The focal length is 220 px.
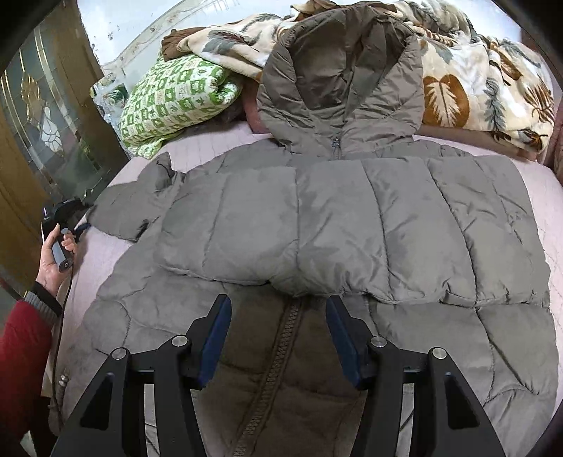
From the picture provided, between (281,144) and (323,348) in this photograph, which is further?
(281,144)

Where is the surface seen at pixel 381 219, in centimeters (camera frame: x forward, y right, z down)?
(15.9, 8.2, -1.9)

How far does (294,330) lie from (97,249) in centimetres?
42.5

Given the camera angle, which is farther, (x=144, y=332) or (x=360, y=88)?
(x=360, y=88)

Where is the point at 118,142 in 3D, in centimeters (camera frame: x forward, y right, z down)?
(78.3, -79.8, -50.1)

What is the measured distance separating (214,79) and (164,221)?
35.4cm

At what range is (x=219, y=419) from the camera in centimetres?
10.2

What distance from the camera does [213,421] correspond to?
0.332 ft

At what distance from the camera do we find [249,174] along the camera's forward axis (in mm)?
222

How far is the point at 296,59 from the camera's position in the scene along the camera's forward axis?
236 millimetres

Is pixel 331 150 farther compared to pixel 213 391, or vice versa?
pixel 331 150

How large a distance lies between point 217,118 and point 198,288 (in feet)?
1.703

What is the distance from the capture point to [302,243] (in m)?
0.163

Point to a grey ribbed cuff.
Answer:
(42,307)

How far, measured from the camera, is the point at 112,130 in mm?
734

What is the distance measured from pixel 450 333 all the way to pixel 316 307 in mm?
100

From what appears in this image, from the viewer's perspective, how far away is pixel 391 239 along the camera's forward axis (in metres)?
0.146

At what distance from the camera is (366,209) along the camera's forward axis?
0.168 meters
